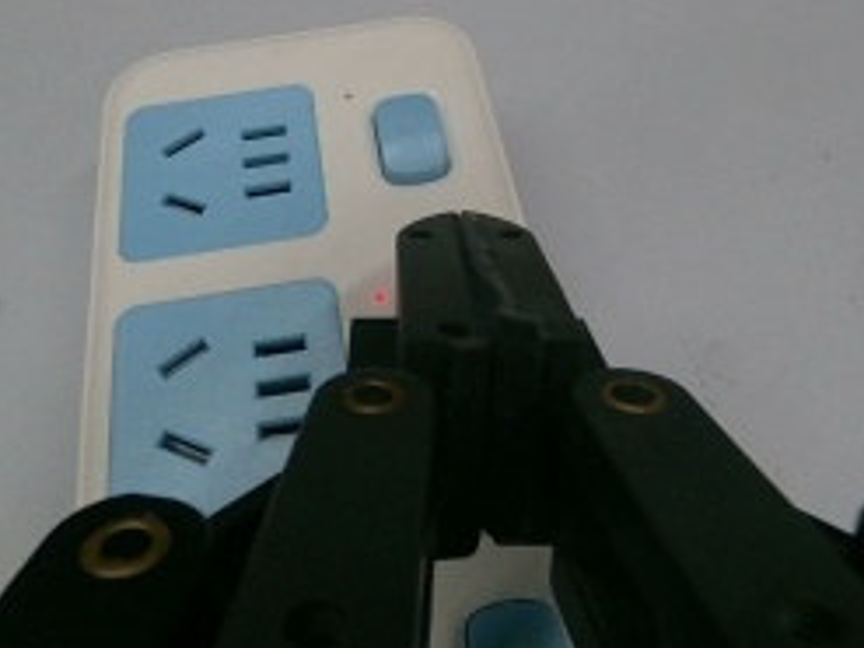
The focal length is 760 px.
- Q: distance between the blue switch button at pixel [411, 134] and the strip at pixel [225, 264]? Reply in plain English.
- The strip at pixel [225, 264] lies at a distance from the blue switch button at pixel [411, 134] of about 4 centimeters.
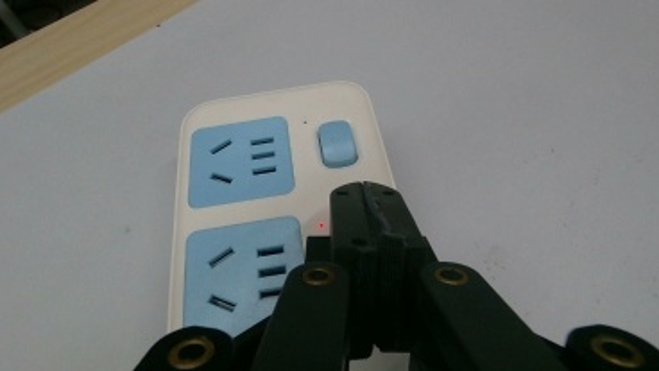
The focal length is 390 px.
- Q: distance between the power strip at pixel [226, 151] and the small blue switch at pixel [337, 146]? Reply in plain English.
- The small blue switch at pixel [337, 146] lies at a distance from the power strip at pixel [226, 151] of about 4 centimeters.
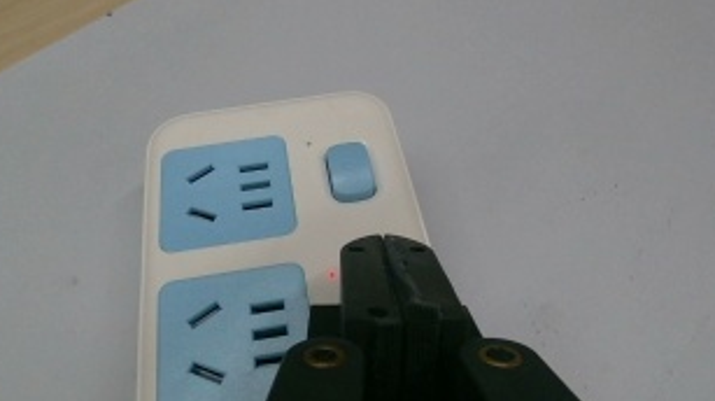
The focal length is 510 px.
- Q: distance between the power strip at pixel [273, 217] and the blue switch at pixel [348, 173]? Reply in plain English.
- The blue switch at pixel [348, 173] lies at a distance from the power strip at pixel [273, 217] of about 2 centimeters.
